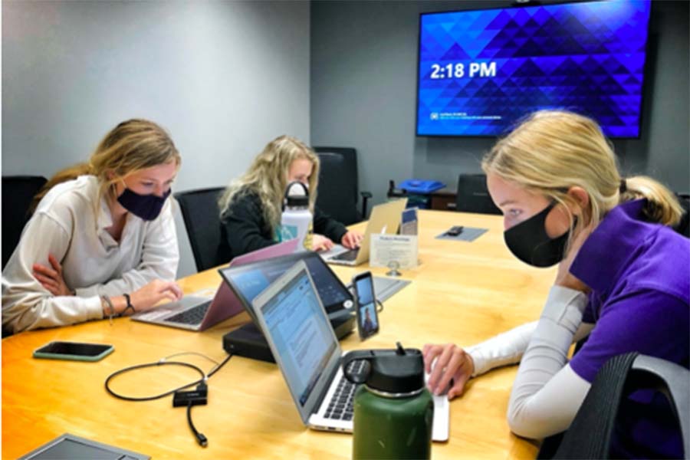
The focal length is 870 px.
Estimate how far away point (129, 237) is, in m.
1.935
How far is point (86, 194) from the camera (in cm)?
184.2
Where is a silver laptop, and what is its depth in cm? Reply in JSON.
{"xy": [315, 354], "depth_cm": 133.2}
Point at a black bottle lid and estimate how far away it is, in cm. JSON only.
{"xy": [389, 369], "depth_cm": 100.8}
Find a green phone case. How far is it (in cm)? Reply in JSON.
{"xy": [73, 356], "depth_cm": 147.4}
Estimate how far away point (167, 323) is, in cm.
165.7
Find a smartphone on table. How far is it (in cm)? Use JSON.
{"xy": [73, 351], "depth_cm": 150.1}
